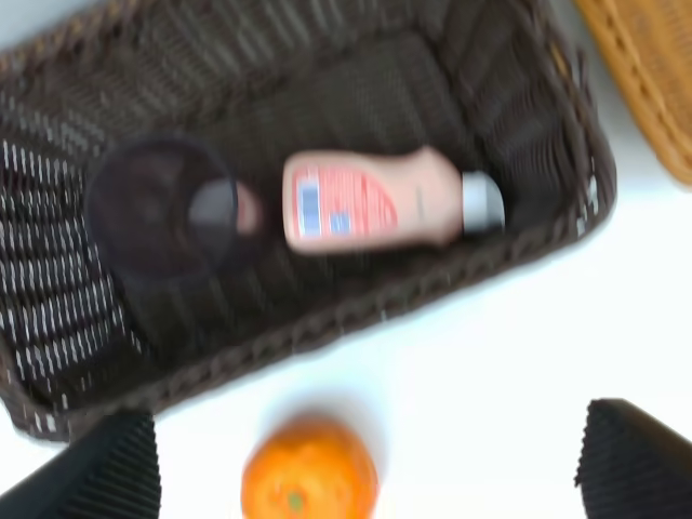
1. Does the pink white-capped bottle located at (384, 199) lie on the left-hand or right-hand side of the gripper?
Right
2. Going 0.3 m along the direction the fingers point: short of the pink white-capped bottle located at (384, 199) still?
No
